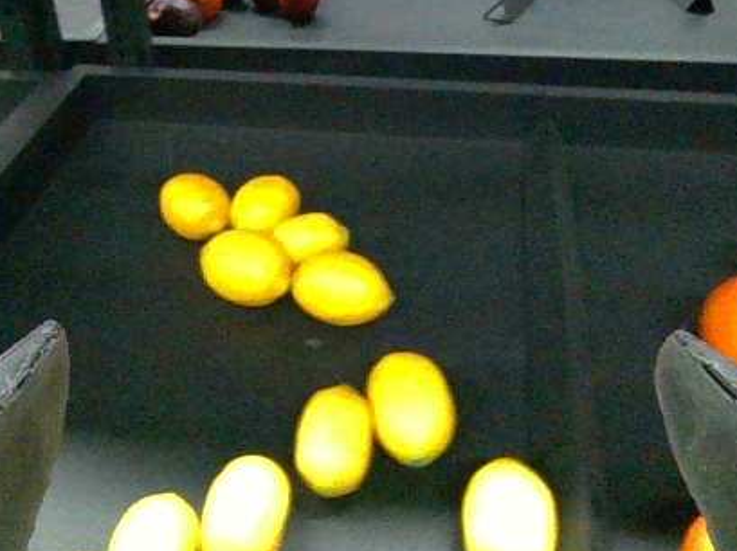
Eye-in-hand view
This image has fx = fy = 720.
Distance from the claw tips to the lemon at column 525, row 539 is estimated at 41 cm.
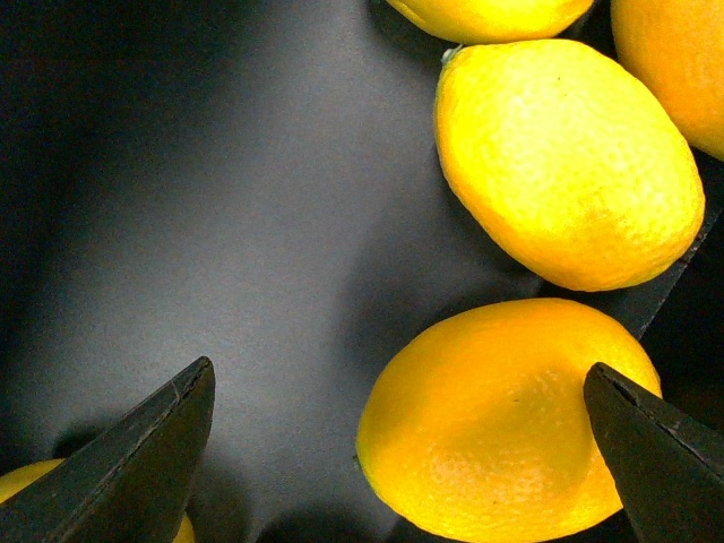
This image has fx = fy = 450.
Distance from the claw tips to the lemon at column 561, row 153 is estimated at 6 cm.
